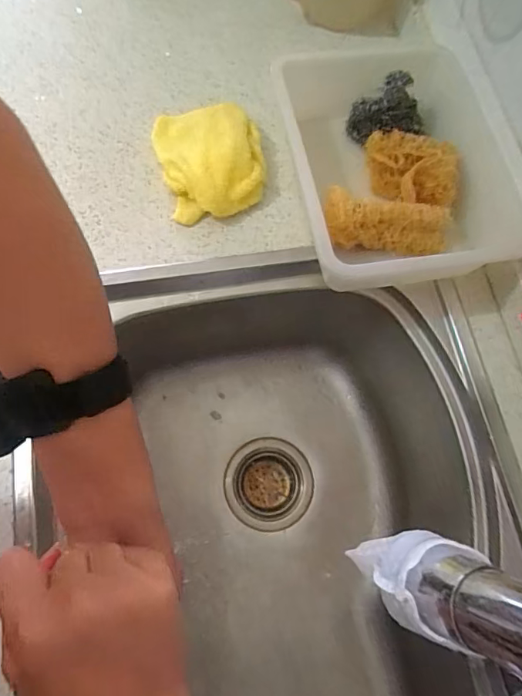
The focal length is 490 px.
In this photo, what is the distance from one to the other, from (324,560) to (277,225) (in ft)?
1.250

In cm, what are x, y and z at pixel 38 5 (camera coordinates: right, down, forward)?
(-27.0, -41.6, 57.8)

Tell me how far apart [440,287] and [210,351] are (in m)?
0.283

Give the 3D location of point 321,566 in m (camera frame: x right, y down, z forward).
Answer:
(0.070, 0.248, 0.571)

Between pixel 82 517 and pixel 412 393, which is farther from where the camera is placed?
pixel 412 393

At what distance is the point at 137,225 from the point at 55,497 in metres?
0.299

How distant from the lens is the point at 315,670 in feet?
1.781

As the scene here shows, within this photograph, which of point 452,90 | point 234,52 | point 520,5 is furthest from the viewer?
point 234,52

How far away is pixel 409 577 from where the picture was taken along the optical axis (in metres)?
0.169

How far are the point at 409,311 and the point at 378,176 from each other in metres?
0.144

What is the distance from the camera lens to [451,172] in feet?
1.509

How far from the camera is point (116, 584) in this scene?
0.778 feet

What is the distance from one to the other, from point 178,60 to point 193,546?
570 mm

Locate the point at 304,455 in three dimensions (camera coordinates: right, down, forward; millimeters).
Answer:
(55, 133, 620)

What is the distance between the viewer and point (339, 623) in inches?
21.83

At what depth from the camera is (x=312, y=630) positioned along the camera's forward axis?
0.554 metres

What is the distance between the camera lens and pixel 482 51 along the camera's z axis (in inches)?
18.36

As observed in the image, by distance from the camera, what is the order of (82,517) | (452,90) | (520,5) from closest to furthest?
(82,517), (520,5), (452,90)

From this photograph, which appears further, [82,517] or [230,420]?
[230,420]

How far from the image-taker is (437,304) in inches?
19.55

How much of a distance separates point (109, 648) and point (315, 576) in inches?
15.21

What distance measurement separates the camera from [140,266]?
1.565 feet

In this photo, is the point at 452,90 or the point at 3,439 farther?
the point at 452,90
